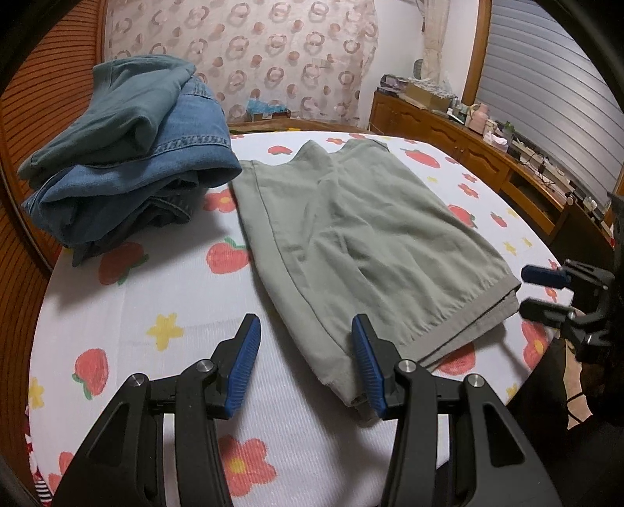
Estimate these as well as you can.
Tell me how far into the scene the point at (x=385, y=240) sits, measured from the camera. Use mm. 185 millimetres
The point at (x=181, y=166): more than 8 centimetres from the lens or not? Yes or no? yes
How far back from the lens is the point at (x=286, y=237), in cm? 17.7 centimetres
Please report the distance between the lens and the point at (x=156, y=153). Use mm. 129 millimetres
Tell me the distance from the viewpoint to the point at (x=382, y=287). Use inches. 6.1 inches
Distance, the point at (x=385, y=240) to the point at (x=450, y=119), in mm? 1845 millimetres
